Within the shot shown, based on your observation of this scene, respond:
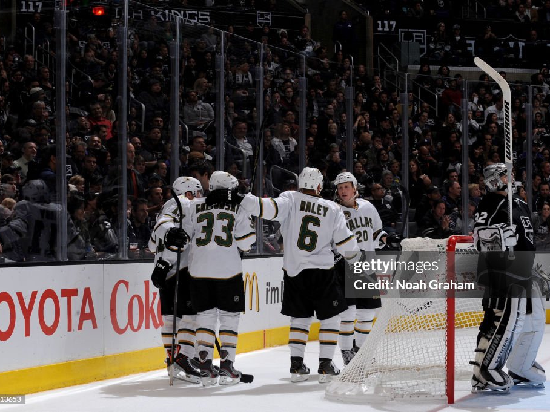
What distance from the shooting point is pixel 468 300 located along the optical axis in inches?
460

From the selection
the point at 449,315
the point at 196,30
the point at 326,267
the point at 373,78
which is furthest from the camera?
the point at 373,78

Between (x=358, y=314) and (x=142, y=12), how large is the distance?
2699 millimetres

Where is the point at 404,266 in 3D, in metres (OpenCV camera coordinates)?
(0.88, 0.41, 11.48)

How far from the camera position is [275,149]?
15.3 m

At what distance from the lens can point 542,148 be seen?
1958 cm

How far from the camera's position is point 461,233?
1830 cm

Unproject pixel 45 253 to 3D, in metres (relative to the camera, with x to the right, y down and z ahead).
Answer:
(-1.40, 0.29, 10.32)

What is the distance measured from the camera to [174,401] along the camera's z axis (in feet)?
31.0

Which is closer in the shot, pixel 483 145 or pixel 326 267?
pixel 326 267

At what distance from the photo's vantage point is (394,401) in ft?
30.8

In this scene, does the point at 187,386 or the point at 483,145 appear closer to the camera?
the point at 187,386

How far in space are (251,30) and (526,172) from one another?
6.98 meters

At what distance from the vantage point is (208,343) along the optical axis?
34.8ft

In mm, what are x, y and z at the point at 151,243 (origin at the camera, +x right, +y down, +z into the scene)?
(-809, 245, 11051)

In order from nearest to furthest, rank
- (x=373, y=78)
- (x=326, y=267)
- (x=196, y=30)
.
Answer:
(x=326, y=267) → (x=196, y=30) → (x=373, y=78)

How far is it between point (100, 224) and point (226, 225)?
3.75ft

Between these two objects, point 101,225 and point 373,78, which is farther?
point 373,78

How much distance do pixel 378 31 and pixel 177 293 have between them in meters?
18.7

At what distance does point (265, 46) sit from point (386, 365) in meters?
5.88

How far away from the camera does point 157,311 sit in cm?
1236

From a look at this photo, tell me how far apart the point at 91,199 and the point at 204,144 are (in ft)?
7.91

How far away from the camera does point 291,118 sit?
15726mm
